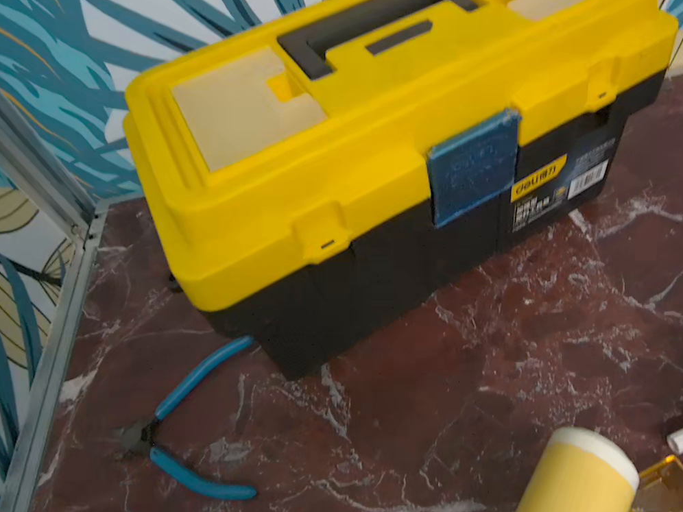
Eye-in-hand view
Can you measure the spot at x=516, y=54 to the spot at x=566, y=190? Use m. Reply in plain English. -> Looks like 0.152m.
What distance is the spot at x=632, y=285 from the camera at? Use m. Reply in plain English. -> That's 0.349m.
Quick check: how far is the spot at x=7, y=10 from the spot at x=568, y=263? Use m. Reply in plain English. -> Just about 0.520m.
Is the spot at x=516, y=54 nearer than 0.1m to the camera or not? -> No
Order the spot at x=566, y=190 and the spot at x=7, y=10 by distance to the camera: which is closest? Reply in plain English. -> The spot at x=566, y=190.
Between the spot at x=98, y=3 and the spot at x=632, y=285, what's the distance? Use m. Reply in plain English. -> About 0.511m apart.
